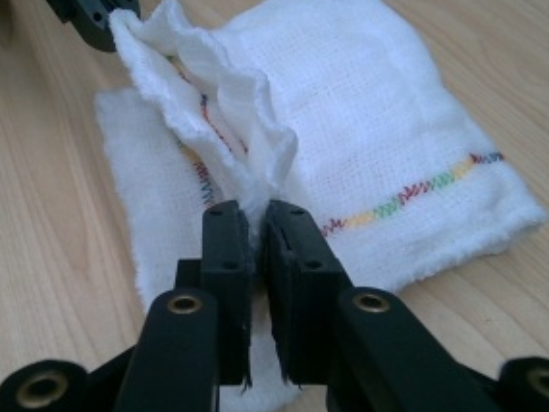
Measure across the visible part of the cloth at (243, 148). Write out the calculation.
Actual span ~ 14.2 cm
Opposite edges: (112, 166), (473, 119)
Apparent span = sqrt((473 - 112)**2 + (166 - 119)**2) = 364 px
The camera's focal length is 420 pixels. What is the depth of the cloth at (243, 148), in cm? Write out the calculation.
Distance from the camera = focal length * actual span / apparent span = 420 * 14.2 / 364 = 16.4 cm
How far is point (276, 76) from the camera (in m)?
0.162
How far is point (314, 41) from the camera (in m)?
0.167
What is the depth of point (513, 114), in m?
0.198
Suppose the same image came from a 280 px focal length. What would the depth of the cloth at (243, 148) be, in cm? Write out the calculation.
Distance from the camera = focal length * actual span / apparent span = 280 * 14.2 / 364 = 10.9 cm
